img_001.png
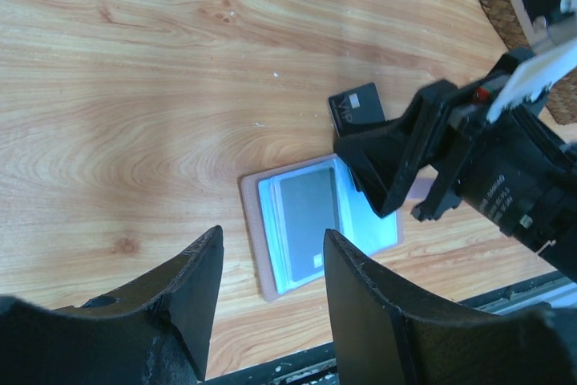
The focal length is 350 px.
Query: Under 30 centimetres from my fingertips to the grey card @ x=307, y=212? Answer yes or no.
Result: yes
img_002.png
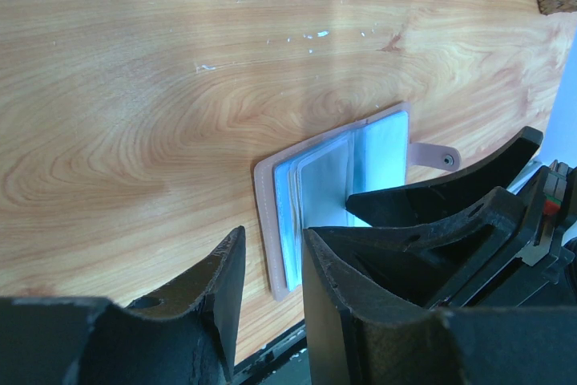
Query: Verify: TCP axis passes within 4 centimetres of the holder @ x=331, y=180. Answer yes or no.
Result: no
